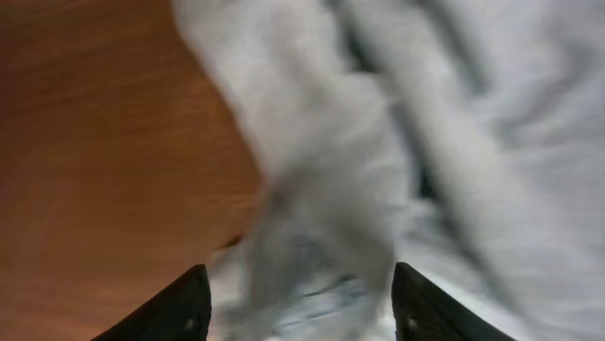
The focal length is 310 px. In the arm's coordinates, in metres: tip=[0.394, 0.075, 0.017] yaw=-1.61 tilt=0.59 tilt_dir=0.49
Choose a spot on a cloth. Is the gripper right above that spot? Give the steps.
Cloth: pixel (388, 91)
Spot straight below the gripper: (317, 264)
Error right in the picture ≈ 0.027 m
Error up in the picture ≈ 0.060 m
Picture right, in the arm's axes = (cos(yaw), sin(yaw)) = (cos(-1.61), sin(-1.61)) = (-0.039, -0.999)
Picture up, in the arm's axes = (-sin(yaw), cos(yaw)) = (0.999, -0.039)
Move = error right × picture right + error up × picture up = 0.027 × (-0.039, -0.999) + 0.060 × (0.999, -0.039) = (0.059, -0.029) m
Goal = tip + move = (0.394, 0.075) + (0.059, -0.029) = (0.453, 0.046) m
Distance to move = √(0.059² + (-0.029)²) = 0.066 m
Lined up (within 0.02 m)? 0.066 ≥ 0.02, so no
